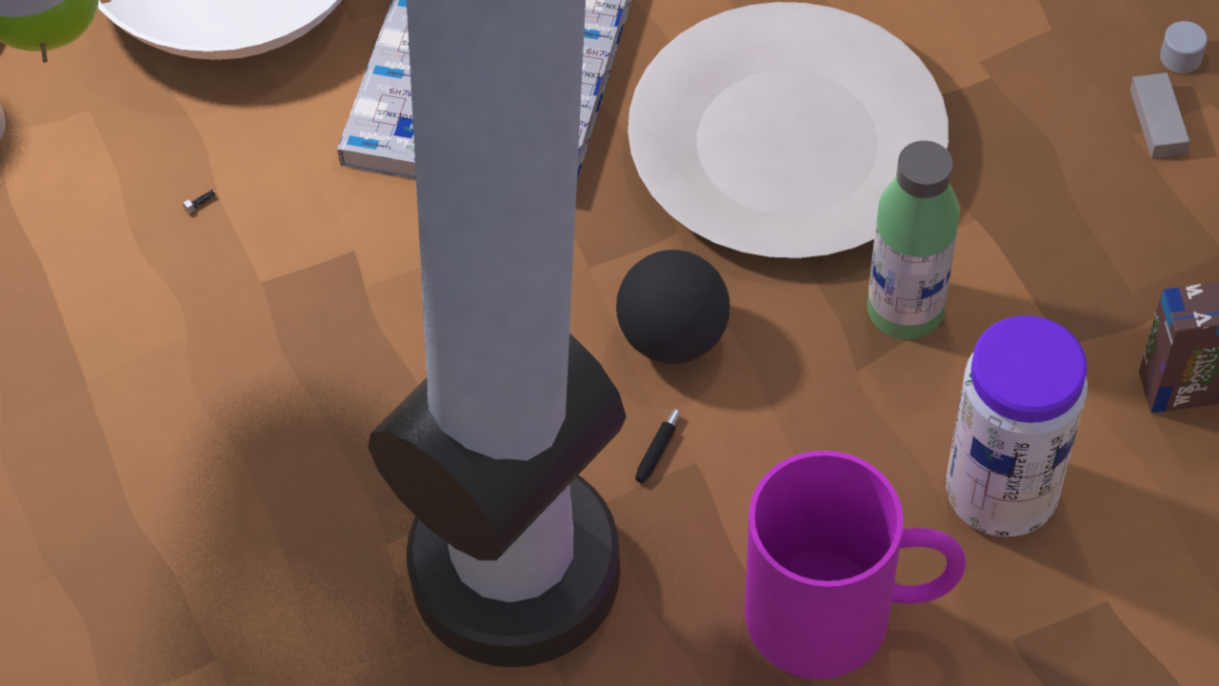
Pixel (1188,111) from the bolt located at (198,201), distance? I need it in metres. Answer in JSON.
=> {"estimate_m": 0.62}
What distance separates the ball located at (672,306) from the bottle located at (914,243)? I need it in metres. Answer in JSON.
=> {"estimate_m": 0.14}
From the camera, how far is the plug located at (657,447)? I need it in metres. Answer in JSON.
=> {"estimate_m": 1.43}
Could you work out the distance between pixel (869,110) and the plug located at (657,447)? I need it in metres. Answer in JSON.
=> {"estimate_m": 0.28}
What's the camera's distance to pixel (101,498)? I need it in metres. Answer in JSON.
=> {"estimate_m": 1.43}
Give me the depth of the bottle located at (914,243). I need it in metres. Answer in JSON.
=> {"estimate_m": 1.39}
